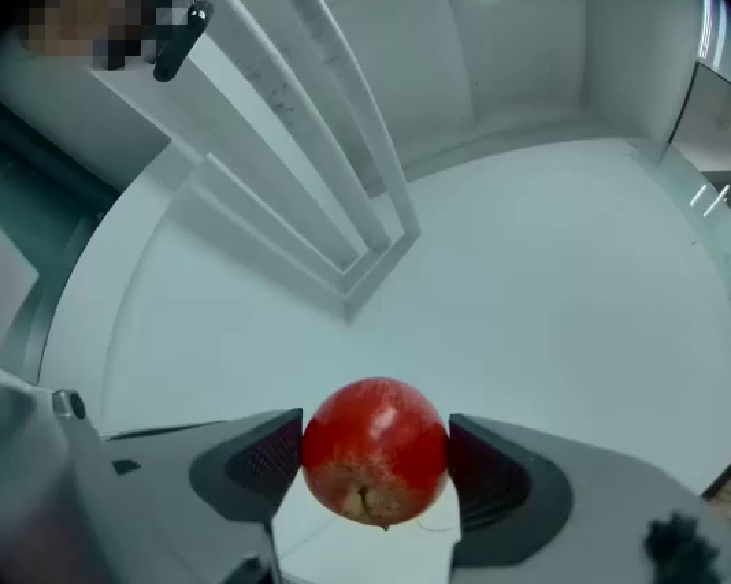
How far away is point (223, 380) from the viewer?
1.399 ft

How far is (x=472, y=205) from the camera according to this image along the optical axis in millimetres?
1095

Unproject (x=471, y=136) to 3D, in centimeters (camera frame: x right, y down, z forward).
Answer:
(97.5, -149.7, 158.1)

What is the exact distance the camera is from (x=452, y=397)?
73.8cm

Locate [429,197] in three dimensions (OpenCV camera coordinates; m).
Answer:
(0.408, -0.621, 1.261)

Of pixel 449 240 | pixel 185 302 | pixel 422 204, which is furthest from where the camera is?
pixel 422 204

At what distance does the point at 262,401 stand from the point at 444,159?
6.778 ft

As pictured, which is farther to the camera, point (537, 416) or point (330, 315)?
point (330, 315)

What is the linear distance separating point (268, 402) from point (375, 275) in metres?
0.84

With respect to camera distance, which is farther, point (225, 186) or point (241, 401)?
point (225, 186)

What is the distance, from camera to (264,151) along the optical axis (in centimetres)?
68.2

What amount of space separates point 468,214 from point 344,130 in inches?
55.77

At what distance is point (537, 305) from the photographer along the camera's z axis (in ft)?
2.41

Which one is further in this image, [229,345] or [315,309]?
[315,309]

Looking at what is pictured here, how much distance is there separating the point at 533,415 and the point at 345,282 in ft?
3.74

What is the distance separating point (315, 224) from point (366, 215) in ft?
0.87

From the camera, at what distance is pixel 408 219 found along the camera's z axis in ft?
3.55

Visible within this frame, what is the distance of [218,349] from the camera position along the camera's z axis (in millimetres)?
447

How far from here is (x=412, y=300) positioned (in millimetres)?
1006

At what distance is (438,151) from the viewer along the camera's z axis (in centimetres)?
165.2

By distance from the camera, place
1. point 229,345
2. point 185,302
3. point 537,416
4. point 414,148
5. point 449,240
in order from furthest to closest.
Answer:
point 414,148
point 449,240
point 537,416
point 229,345
point 185,302

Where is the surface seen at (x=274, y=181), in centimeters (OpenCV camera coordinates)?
(-38.5, -47.2, 79.5)

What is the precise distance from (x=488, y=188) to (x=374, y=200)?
2.553 feet
